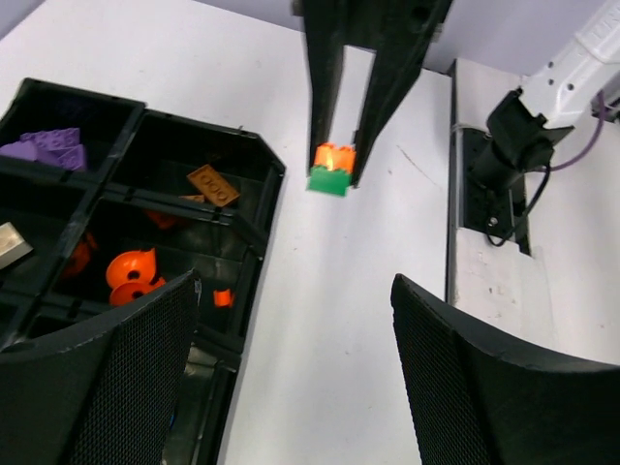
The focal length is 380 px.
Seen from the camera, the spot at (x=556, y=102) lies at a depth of 16 inches.
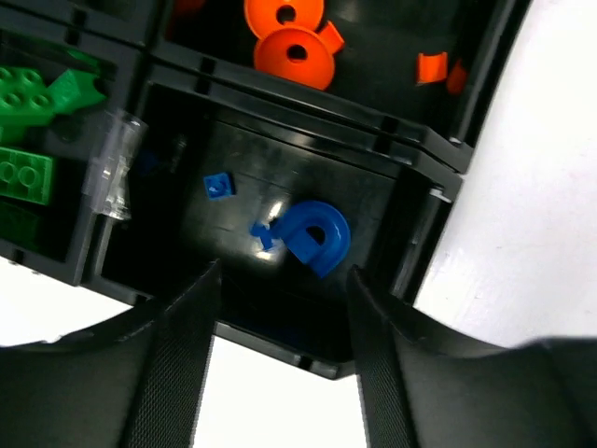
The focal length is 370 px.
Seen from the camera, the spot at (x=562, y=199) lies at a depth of 9 inches.
